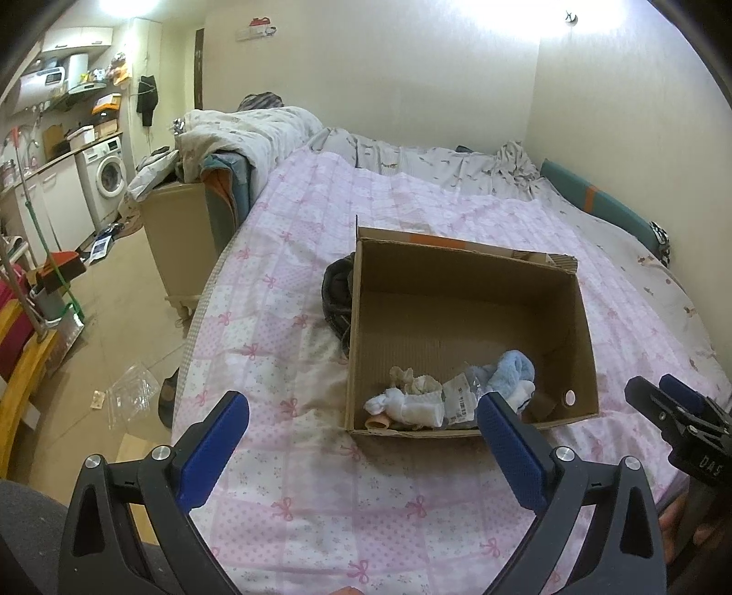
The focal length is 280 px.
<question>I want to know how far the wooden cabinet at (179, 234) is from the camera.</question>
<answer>72.2 cm.</answer>
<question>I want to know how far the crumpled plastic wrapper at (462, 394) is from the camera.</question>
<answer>27.9 cm.</answer>
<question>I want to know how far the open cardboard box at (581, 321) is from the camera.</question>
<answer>27.2 cm.</answer>
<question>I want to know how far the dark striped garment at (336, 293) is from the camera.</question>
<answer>39.1 cm.</answer>
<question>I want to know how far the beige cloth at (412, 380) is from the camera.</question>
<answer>29.8 cm.</answer>
